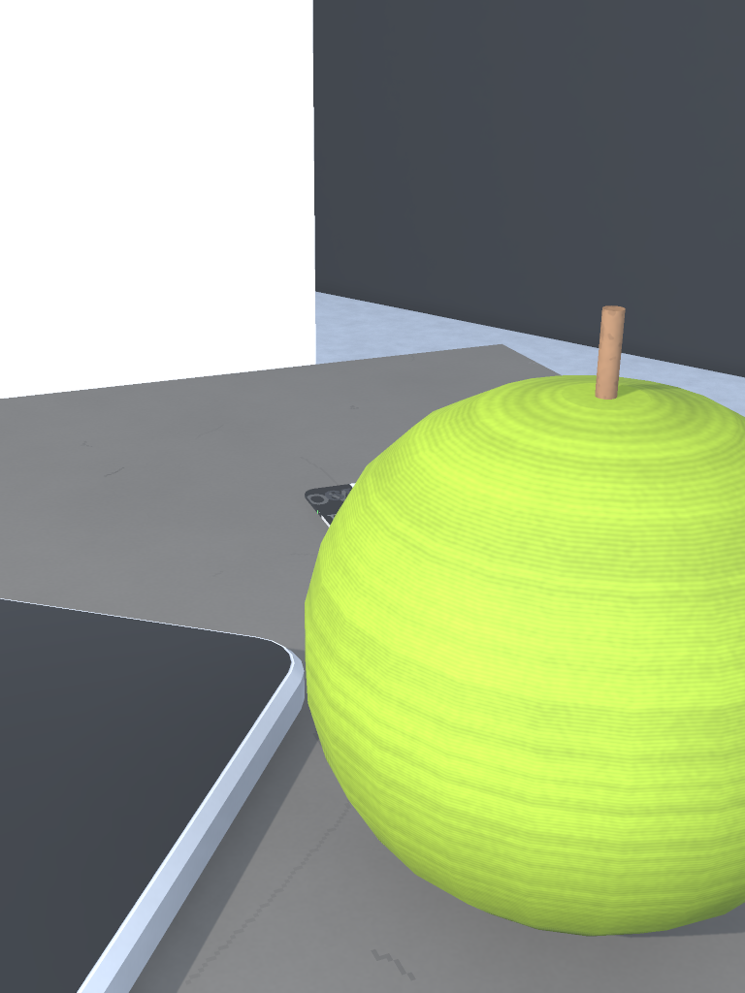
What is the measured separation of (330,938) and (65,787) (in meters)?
0.041

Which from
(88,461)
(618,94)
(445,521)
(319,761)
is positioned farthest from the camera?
(618,94)

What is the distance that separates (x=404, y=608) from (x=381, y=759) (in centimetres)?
1.7

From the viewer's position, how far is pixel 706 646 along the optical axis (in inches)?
4.52

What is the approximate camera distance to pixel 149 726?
17.3cm

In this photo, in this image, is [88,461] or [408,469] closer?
[408,469]

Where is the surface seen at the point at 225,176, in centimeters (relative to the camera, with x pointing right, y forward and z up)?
(-6.8, 55.1, 14.8)

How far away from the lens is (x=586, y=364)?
353.0 cm

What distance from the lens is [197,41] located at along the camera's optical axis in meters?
0.525

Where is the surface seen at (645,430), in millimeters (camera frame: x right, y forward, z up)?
(29, 128, 7)

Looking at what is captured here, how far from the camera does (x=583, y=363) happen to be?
11.611ft

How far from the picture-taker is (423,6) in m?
3.719

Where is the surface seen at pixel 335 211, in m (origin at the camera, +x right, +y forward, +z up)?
(-0.131, 4.187, 0.996)

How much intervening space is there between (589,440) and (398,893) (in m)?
0.066

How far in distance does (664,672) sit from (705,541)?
1.4 centimetres

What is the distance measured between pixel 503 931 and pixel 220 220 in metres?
0.457

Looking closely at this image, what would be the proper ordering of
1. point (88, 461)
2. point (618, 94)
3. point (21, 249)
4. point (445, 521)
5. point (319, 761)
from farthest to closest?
1. point (618, 94)
2. point (21, 249)
3. point (88, 461)
4. point (319, 761)
5. point (445, 521)

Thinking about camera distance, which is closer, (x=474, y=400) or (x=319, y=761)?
(x=474, y=400)

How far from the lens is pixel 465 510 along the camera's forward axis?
0.407 ft

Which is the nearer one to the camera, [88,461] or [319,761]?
[319,761]

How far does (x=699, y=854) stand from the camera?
0.391 ft

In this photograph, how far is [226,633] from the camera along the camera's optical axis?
19.8 centimetres

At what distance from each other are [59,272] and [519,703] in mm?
465
